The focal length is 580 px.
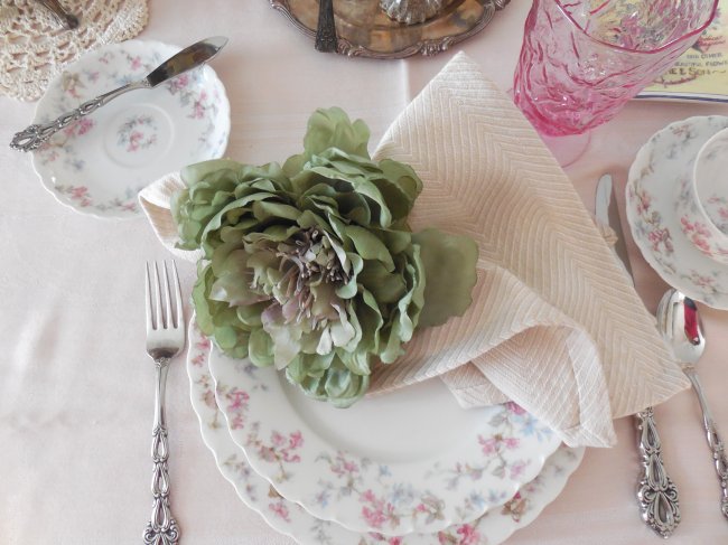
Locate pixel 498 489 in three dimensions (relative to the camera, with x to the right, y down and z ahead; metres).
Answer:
(0.09, 0.14, 0.37)

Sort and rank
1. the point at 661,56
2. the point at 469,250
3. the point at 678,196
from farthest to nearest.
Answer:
1. the point at 678,196
2. the point at 661,56
3. the point at 469,250

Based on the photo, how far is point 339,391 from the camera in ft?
1.15

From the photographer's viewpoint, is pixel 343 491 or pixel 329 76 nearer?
pixel 343 491

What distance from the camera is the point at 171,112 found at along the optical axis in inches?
21.2

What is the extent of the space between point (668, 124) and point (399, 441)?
372mm

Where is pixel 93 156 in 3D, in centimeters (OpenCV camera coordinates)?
(-24, -10, 52)

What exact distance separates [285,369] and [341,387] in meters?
0.07

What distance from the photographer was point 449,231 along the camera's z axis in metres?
0.40

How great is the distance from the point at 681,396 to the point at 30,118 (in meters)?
0.61

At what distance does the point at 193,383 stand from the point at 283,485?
96 millimetres

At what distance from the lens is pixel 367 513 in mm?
365

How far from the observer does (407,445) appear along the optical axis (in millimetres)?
389

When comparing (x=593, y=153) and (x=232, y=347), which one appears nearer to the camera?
(x=232, y=347)

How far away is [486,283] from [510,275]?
0.01 meters

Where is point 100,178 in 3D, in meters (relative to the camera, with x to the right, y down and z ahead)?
(-0.23, -0.08, 0.51)

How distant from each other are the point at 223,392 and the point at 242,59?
332 millimetres

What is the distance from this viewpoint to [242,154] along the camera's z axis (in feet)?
1.70

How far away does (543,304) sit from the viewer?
34cm

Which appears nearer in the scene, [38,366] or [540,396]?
[540,396]

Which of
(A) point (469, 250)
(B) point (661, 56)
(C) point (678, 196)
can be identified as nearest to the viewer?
(A) point (469, 250)

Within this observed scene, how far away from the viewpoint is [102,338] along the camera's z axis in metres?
0.46

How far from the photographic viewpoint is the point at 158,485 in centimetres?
41
